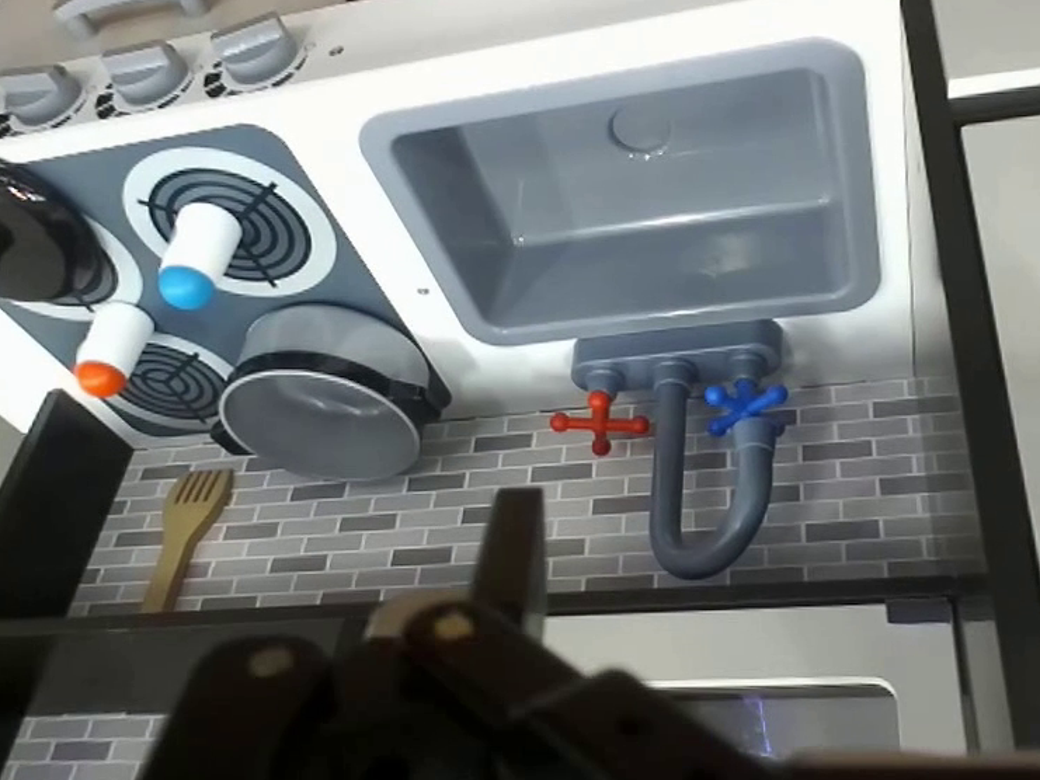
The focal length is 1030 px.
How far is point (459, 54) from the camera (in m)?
0.493
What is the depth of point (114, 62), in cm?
56.7
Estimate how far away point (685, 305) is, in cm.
61.4
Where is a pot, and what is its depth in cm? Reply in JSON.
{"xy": [329, 403], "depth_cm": 65.0}
